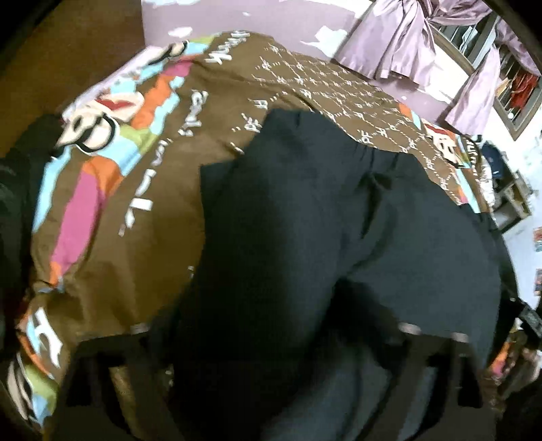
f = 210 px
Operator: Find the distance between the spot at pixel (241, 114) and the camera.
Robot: 31.2cm
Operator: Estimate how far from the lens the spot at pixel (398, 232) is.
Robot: 12.3cm
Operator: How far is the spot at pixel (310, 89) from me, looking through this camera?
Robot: 49.7cm
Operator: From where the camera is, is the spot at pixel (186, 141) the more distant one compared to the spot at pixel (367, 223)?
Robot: yes
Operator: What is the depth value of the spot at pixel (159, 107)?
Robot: 35.9cm
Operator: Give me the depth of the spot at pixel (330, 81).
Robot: 60.3cm
